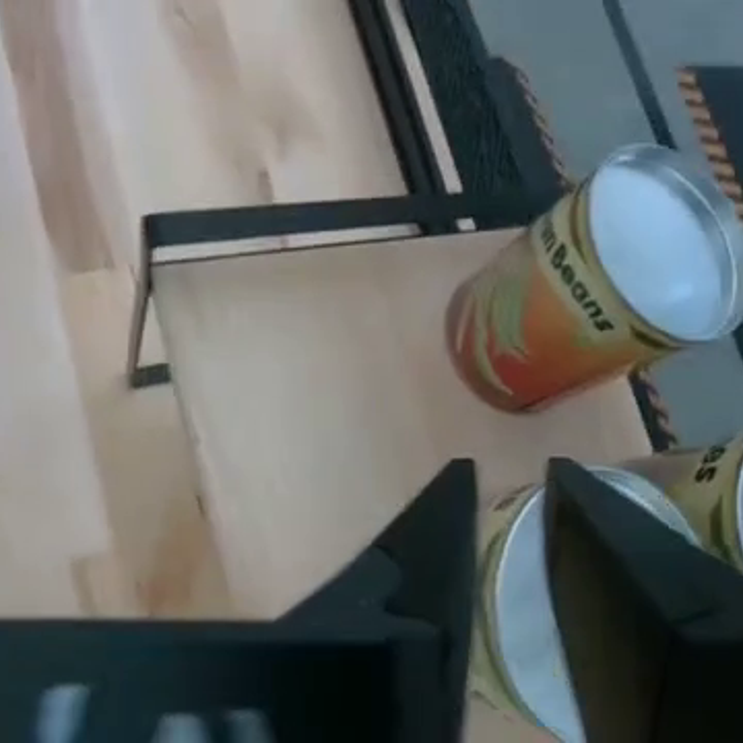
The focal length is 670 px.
Query: I need the width of the can located at column 618, row 285. (in centimetres) Use a full sentence.
Result: The real width of the can located at column 618, row 285 is roughly 6.1 cm.
Query: Compute the depth of the can located at column 618, row 285 in camera coordinates. (in centimetres) Use a full sentence.
Result: The camera depth at the can located at column 618, row 285 is 19.9 cm.
